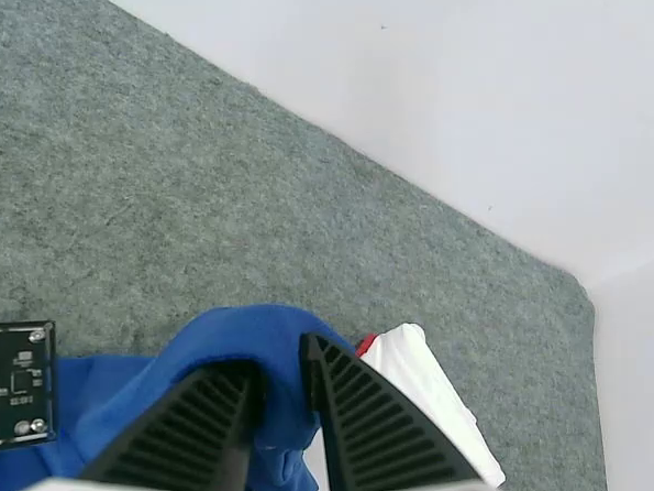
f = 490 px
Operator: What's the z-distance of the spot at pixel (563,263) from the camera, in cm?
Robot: 64.9
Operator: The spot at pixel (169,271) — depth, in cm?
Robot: 38.2
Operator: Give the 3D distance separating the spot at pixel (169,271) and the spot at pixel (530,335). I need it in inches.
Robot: 15.9
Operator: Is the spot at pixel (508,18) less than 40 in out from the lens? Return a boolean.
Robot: true
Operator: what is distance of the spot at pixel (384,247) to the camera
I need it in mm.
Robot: 512
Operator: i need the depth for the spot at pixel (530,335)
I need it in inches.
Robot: 22.1
